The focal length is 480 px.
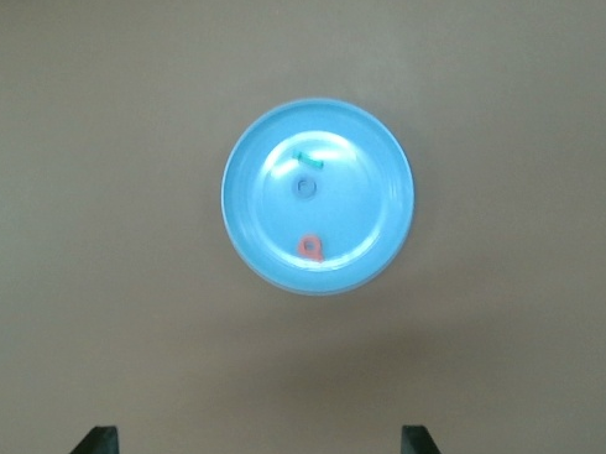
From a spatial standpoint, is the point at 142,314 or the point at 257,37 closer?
the point at 257,37

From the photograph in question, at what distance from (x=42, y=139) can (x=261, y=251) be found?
0.279m

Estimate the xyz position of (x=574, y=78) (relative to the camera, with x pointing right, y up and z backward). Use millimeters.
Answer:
(270, 147, -489)

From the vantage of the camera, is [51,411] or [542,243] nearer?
[542,243]

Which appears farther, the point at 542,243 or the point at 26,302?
the point at 26,302

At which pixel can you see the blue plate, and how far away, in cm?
(367, 158), 49.9 cm

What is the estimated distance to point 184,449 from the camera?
55.4cm

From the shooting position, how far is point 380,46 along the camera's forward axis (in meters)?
0.501

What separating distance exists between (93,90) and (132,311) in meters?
0.249

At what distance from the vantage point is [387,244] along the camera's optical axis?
1.624ft

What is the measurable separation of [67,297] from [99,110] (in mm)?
217

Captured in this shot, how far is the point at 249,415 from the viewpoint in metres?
0.544

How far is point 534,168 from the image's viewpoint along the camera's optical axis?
49.9cm

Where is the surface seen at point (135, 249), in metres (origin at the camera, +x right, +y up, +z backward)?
(-0.190, -0.025, -0.538)

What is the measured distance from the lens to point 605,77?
0.487 m

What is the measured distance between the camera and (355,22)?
50.0 cm

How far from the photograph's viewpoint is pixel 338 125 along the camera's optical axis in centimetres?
49.5

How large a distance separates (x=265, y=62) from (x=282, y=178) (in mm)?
123
